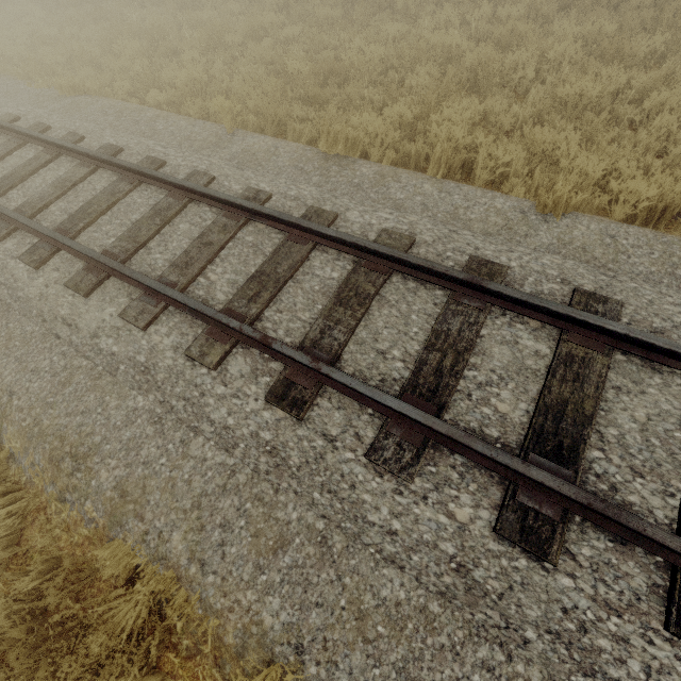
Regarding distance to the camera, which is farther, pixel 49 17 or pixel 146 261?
pixel 49 17

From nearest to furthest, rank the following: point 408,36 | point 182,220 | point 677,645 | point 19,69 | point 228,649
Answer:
point 677,645
point 228,649
point 182,220
point 408,36
point 19,69

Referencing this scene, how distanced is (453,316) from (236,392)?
89.9 inches

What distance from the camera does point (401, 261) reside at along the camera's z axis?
3.68 m

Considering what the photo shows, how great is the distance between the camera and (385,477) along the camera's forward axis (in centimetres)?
280

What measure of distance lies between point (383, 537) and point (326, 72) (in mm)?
8335

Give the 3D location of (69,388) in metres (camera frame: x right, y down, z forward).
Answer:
(-2.98, 0.53, 3.74)

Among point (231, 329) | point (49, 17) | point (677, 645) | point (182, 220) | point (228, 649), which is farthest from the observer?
point (49, 17)

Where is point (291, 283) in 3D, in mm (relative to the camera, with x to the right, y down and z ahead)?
(-574, -660, 3949)

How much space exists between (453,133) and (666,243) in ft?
10.2

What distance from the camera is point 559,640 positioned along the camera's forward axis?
224cm

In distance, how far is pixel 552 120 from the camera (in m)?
5.64

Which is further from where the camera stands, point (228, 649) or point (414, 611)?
point (228, 649)

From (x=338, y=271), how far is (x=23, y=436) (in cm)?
380

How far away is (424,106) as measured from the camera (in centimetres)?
574

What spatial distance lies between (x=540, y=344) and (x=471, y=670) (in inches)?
102

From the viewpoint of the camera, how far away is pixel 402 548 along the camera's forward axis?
260 centimetres

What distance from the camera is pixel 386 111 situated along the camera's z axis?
574cm

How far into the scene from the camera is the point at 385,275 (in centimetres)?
378

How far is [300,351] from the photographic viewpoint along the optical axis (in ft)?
10.5

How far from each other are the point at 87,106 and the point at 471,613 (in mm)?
10528

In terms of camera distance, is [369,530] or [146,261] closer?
[369,530]

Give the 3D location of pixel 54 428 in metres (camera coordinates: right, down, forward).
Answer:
(-2.97, 0.91, 3.54)
